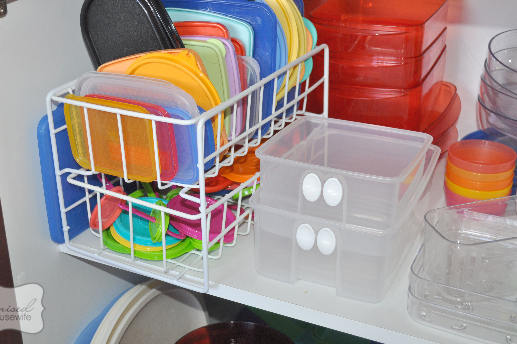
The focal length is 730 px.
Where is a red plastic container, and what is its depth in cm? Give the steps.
Position in the image: (381, 22)
Edge pixels: (314, 24), (446, 18)
Size in the image = √((446 − 314)² + (24 − 18)²) = 132 px
Physical size ≈ 19.3 cm
Distance from the camera = focal length × physical size / size in the image = 730 × 19.3 / 132 = 106.7 cm
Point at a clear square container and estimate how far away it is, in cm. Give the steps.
Position in the image: (337, 242)
Edge pixels: (254, 252), (417, 233)
Size in the image = √((417 − 254)² + (252 − 233)²) = 164 px
Physical size ≈ 18.8 cm
Distance from the camera = focal length × physical size / size in the image = 730 × 18.8 / 164 = 83.7 cm
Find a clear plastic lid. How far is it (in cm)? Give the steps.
Position in the image: (136, 90)
Edge pixels: (78, 80), (195, 101)
Size in the image = √((195 − 78)² + (101 − 80)²) = 119 px
Physical size ≈ 13.1 cm
Distance from the camera = focal length × physical size / size in the image = 730 × 13.1 / 119 = 80.4 cm
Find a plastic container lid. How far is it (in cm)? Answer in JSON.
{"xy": [258, 26], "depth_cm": 88.4}
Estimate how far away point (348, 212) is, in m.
0.820
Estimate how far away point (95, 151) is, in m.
0.837
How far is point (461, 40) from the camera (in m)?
1.151
